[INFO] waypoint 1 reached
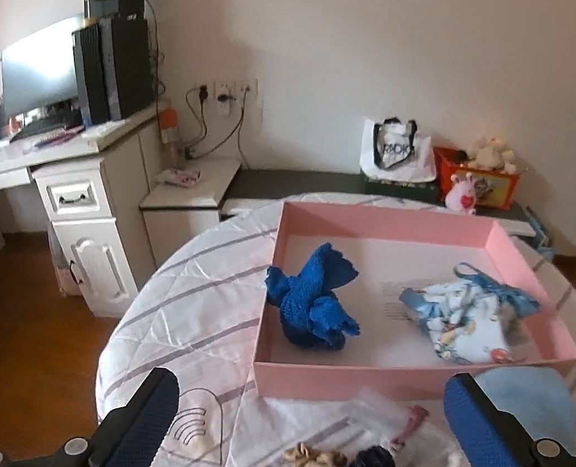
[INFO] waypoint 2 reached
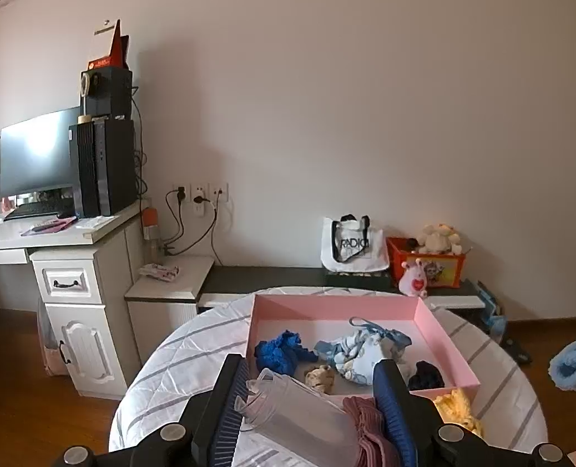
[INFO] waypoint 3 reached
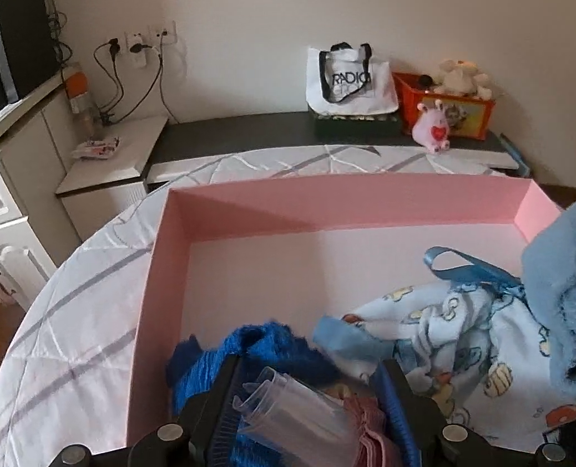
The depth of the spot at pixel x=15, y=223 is 78.6cm.
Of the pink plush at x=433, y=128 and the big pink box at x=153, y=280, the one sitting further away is the pink plush.
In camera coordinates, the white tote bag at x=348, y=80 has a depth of 107.4cm.
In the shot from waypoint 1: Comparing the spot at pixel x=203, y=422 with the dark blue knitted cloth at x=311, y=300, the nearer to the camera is the spot at pixel x=203, y=422.
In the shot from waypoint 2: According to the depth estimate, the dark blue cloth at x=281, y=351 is 44.9cm from the camera.
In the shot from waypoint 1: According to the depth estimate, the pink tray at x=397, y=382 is 24.4cm from the camera.
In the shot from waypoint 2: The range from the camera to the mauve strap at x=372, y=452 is 7.7cm.
